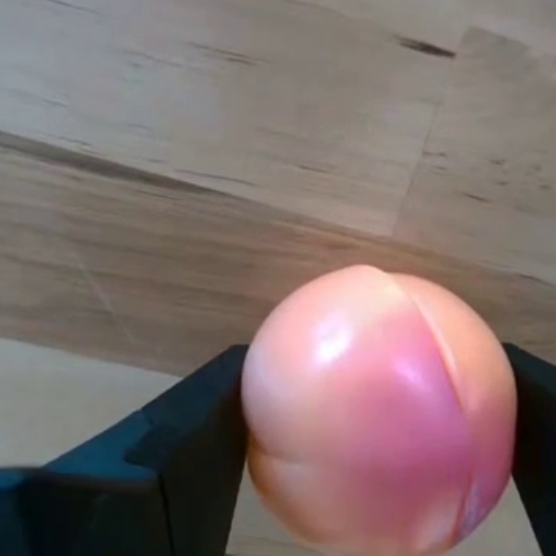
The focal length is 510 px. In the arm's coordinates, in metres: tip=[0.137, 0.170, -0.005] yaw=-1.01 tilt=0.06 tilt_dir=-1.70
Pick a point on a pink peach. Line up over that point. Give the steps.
Pink peach: at (378, 412)
Where the gripper would land: (377, 368)
Offset right in the picture ≈ -0.004 m
Offset up in the picture ≈ 0.011 m, after correcting for the viewing angle (in raw pixels, the point is below the landing spot)
Picture right, in the arm's axes = (cos(yaw), sin(yaw)) = (cos(-1.01), sin(-1.01)) = (0.532, -0.847)
Picture up, in the arm's axes = (-sin(yaw), cos(yaw)) = (0.847, 0.532)
Move = offset right * picture right + offset up * picture up = -0.004 * (0.532, -0.847) + 0.011 * (0.847, 0.532) = (0.007, 0.009) m
Target = tip + move = (0.137, 0.170) + (0.007, 0.009) = (0.144, 0.179) m
Distance to move = sqrt(0.007^2 + 0.009^2) = 0.011 m
Already lined up (within 0.02 m)? 0.011 < 0.02, so yes
